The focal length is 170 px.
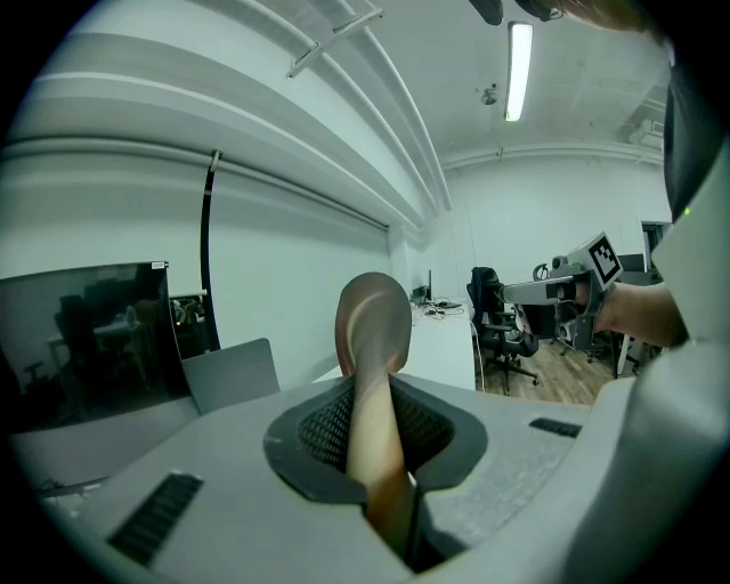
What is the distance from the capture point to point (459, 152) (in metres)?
2.00

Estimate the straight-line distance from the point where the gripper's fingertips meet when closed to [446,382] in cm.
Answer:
61.8

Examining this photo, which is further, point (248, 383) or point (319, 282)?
point (319, 282)

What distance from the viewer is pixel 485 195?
7.064 feet

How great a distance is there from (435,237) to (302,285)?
235.3 centimetres

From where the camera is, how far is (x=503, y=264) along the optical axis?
83.52 inches

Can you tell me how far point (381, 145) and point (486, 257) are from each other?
206.3cm

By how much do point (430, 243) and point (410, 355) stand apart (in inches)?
89.05

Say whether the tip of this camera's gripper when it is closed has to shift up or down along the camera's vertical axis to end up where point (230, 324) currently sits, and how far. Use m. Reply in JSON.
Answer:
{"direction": "down", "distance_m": 0.096}

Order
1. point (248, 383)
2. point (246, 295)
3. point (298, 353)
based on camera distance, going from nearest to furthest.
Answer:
point (248, 383) < point (246, 295) < point (298, 353)

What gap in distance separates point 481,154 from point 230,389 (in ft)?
10.94

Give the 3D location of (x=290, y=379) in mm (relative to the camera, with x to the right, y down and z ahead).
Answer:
(-417, 488, 831)

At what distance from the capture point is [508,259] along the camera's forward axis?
2081mm

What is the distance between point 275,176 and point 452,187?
268.2 centimetres

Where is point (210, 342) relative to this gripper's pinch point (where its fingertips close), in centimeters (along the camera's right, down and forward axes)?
(-63.4, 16.0, 42.5)

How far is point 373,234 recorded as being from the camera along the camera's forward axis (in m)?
1.76

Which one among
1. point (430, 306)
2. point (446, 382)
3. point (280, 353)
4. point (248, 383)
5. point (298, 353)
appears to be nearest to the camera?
point (248, 383)

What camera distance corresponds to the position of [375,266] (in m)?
1.75

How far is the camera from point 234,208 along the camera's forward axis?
2.074ft

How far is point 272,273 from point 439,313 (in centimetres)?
152.3

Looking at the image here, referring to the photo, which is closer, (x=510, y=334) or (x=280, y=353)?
(x=280, y=353)

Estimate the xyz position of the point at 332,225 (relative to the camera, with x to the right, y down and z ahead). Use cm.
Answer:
(-25.4, -47.3, 121.2)

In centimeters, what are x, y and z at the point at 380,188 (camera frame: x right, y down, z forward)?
(12.3, -93.2, 146.0)

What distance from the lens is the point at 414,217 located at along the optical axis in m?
2.28

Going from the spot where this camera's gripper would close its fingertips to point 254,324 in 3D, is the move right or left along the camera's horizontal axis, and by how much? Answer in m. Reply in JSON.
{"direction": "left", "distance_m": 0.526}

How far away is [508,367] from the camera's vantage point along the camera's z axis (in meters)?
1.42

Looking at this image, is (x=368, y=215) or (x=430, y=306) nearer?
(x=368, y=215)
